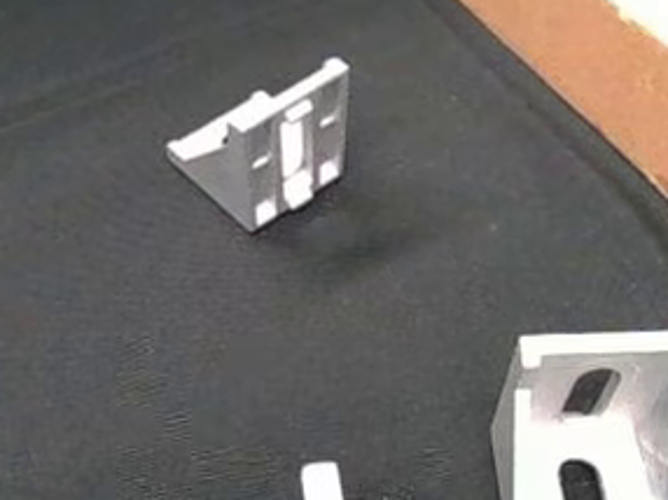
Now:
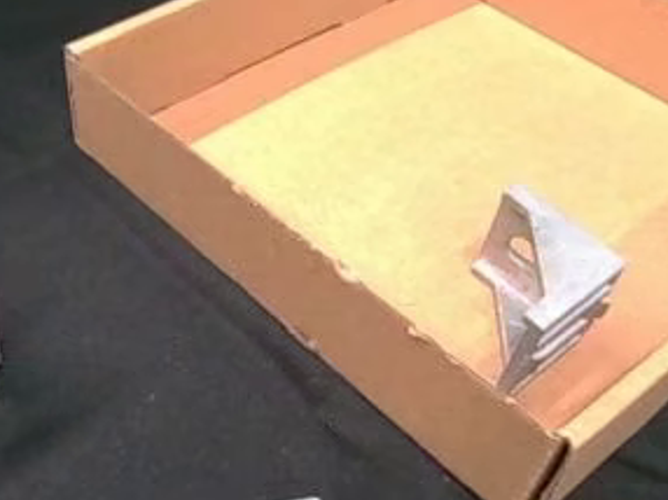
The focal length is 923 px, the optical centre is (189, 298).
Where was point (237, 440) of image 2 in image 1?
[582, 281]
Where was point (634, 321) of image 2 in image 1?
out of view
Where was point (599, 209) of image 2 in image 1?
out of view
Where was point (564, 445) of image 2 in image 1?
out of view
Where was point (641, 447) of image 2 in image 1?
out of view
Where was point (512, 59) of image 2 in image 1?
out of view
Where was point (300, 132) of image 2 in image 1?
out of view
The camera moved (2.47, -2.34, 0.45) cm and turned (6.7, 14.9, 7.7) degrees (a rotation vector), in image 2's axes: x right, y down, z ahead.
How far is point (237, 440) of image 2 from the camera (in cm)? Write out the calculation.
Same point in image 1: (582, 281)
Lens distortion: small
Without the rotation = (582, 281) rotated by (-6.7, -14.9, -7.7) degrees = (324, 353)
Shift in x = 324 − 237 = 87 px
Pixels from centre = 324 − 189 = 135 px
Depth = (focal length × move right − pixels from centre × move ahead) ÷ shift = (923 × 2.47 − 135 × 0.45) ÷ 87 = (2279.81 − 60.75) ÷ 87 = 2219.06 ÷ 87 = 25.5 cm
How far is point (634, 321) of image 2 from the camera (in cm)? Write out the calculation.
Same point in image 1: out of view, so can't triangulate
Depth by eye ≈ 28.0 cm
